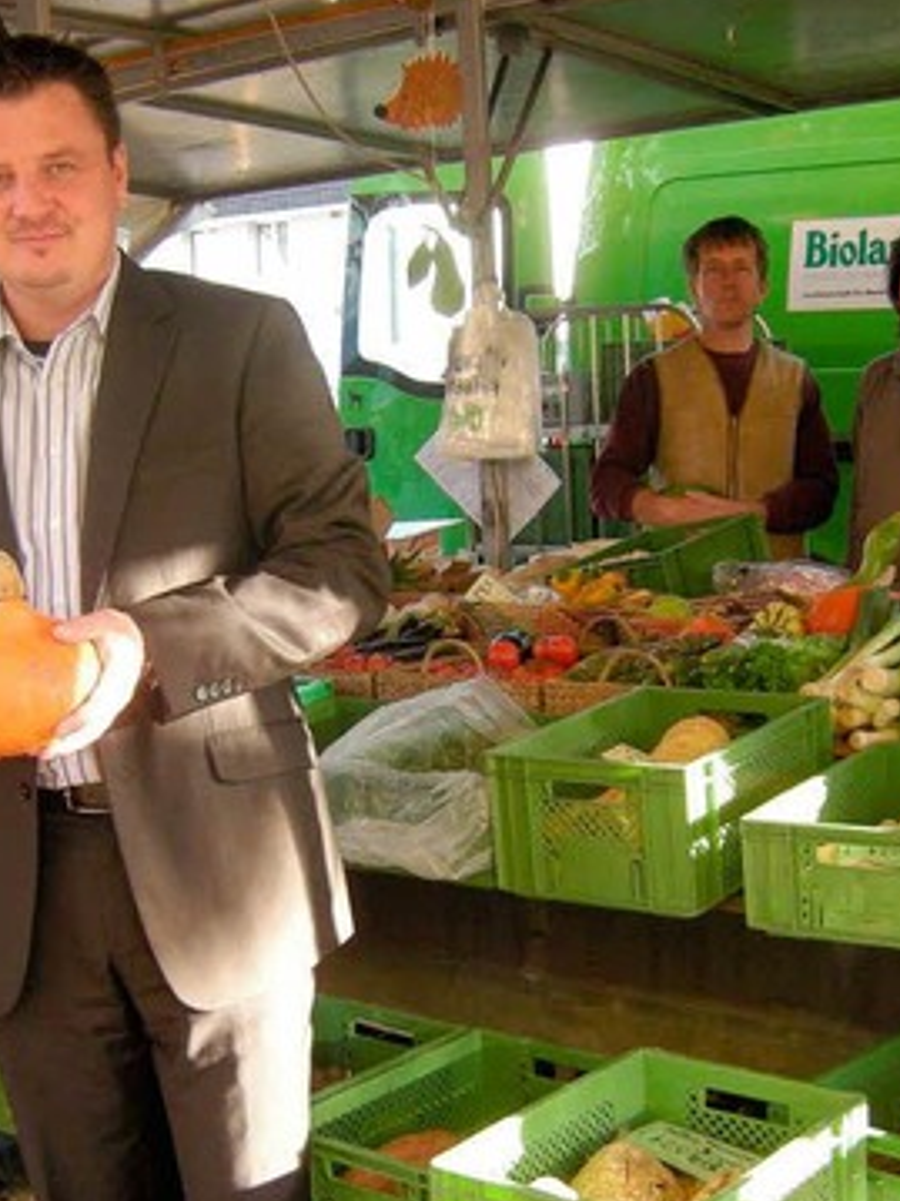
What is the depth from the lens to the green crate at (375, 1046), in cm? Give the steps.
Opposite edges: (313, 1033), (455, 1033)
True size across the view ~ 29.0 cm
Size in pixels = 455 - 313 = 142 px
Focal length ~ 1860 px
Distance = focal length * true size / size in pixels = 1860 * 29.0 / 142 = 379.9 cm
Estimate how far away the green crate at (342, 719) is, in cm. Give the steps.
Opposite edges: (314, 748), (373, 700)
True size across the view ~ 17.7 cm
Size in pixels = sqrt((373 - 314)**2 + (748 - 700)**2) = 76 px
Distance = focal length * true size / size in pixels = 1860 * 17.7 / 76 = 433.2 cm
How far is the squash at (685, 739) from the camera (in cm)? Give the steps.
Opposite edges: (649, 758), (726, 723)
True size across the view ~ 15.9 cm
Size in pixels = sqrt((726 - 649)**2 + (758 - 723)**2) = 85 px
Distance = focal length * true size / size in pixels = 1860 * 15.9 / 85 = 347.9 cm
